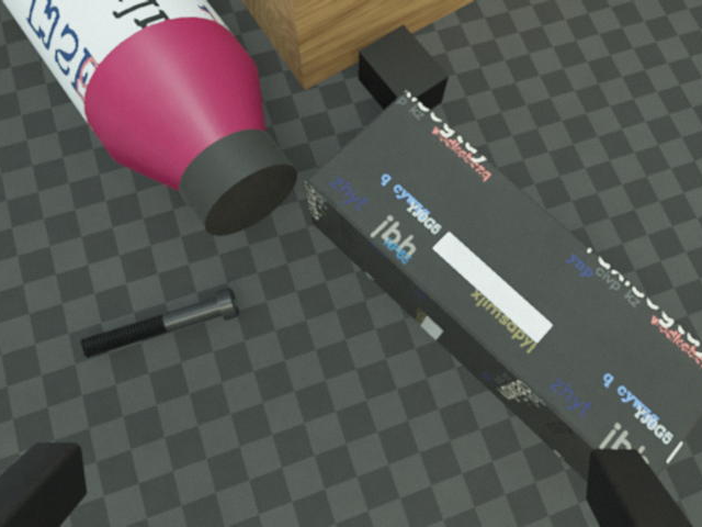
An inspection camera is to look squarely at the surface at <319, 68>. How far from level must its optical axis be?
0°.
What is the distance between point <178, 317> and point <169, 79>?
6.6 centimeters.
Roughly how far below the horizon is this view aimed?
73°.
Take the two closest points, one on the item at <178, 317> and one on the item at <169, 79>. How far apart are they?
1.6 centimeters.
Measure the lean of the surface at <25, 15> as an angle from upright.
28°.
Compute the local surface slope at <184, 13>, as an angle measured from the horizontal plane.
33°.
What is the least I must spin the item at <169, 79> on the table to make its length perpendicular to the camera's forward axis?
54°.
